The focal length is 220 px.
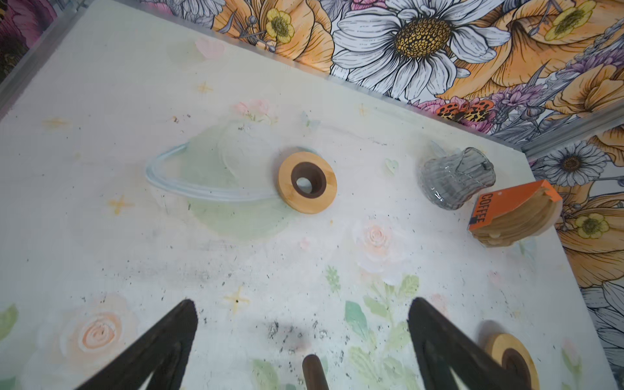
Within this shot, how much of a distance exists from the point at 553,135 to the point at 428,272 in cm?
64.9

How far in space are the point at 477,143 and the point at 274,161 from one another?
23.00 inches

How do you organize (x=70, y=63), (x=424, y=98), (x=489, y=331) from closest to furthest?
(x=70, y=63), (x=489, y=331), (x=424, y=98)

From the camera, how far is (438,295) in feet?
1.260

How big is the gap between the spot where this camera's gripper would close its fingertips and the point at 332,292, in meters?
0.253

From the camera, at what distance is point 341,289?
0.332 meters

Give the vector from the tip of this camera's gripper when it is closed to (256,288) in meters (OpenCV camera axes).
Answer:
(-0.063, 0.076, 0.200)

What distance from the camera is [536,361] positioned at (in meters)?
0.403

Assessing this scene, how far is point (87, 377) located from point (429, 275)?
47.3 cm

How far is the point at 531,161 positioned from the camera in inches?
28.05

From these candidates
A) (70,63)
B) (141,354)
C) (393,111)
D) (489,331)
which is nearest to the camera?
(141,354)

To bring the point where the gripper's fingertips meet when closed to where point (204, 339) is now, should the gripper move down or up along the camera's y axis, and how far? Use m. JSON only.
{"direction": "down", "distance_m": 0.115}

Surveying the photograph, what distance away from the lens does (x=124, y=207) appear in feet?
0.911

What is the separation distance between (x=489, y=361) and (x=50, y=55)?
54.1 centimetres

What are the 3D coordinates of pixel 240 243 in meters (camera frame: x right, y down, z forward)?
(-0.089, 0.073, 0.308)

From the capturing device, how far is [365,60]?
498mm

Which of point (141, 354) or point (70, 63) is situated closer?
point (141, 354)

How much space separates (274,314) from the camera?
290mm

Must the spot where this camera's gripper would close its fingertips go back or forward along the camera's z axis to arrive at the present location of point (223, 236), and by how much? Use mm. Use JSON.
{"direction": "forward", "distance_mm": 209}

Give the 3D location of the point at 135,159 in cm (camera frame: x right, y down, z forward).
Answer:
(-23.2, -3.6, 30.2)

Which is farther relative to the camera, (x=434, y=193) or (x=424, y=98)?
(x=424, y=98)

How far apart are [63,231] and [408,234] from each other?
19.64 inches

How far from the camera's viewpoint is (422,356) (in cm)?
8.9

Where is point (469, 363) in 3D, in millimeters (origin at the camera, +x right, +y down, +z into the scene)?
(48, 48, 64)

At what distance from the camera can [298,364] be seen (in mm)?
278

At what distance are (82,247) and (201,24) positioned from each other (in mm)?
436

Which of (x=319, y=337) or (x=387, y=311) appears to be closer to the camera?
(x=319, y=337)
